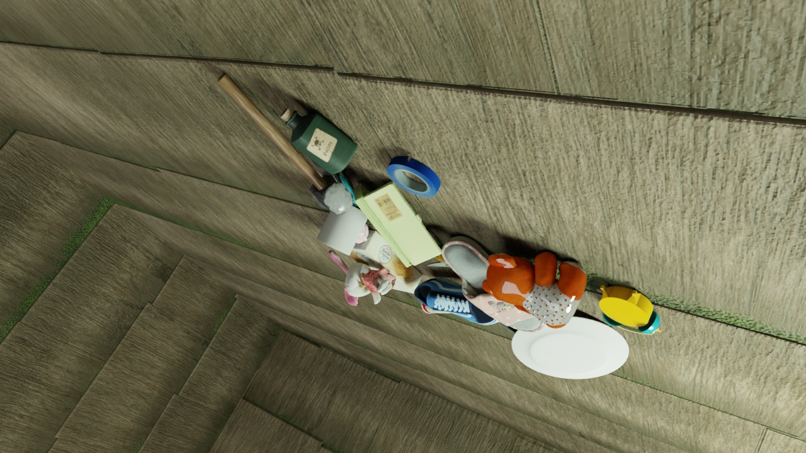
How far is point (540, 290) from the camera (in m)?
0.998
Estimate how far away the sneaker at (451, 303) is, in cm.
130.7
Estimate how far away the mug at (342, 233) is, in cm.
124.7
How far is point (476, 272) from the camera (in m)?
1.125
